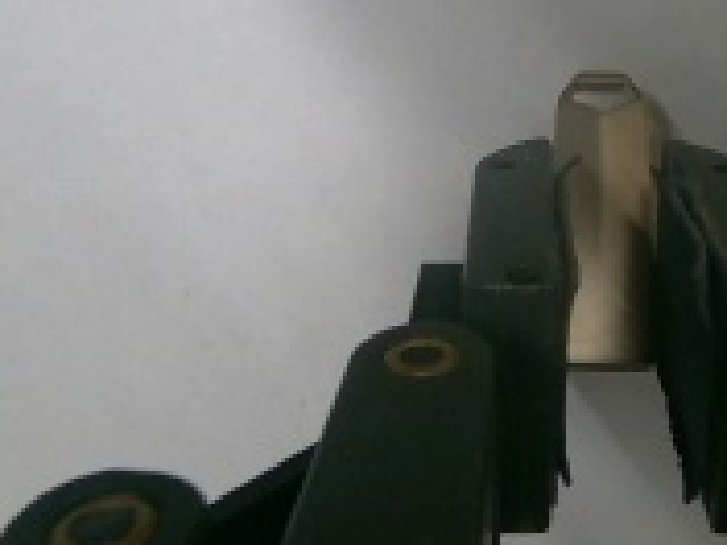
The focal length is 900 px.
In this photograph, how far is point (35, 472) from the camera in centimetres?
13.3

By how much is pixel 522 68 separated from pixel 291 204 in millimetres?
38

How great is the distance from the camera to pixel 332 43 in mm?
131

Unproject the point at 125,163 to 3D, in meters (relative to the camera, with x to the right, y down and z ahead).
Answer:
(-0.033, -0.016, 0.135)

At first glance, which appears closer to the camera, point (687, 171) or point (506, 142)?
point (687, 171)

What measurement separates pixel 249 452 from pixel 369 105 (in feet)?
0.164

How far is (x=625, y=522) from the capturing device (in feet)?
0.381

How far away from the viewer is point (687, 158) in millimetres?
92

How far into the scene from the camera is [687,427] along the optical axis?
0.277ft

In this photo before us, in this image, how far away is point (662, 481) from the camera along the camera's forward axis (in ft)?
0.378

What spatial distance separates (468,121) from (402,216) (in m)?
0.016

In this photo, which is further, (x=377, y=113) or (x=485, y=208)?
(x=377, y=113)

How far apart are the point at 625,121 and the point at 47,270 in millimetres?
85

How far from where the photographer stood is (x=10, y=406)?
0.443 ft

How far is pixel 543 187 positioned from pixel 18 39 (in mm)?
88

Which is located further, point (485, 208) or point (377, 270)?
point (377, 270)

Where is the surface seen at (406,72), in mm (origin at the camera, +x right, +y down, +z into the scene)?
(6, -29, 128)

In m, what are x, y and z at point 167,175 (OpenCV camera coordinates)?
(-0.027, -0.014, 0.134)

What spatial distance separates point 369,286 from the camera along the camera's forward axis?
0.126 metres

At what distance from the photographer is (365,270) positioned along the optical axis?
4.98 inches

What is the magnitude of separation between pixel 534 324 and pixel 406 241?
0.167 feet
